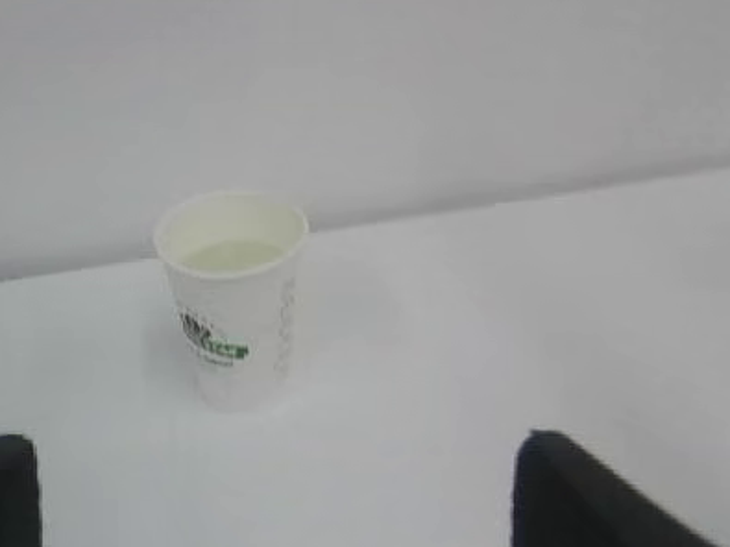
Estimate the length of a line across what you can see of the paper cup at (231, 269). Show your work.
True span ≈ 12.3 cm
Edges: (231, 193), (231, 400)
Span in pixels = 400 − 193 = 207 px
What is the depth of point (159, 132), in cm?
65.1
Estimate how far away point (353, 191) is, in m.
0.716
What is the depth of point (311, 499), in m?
0.490
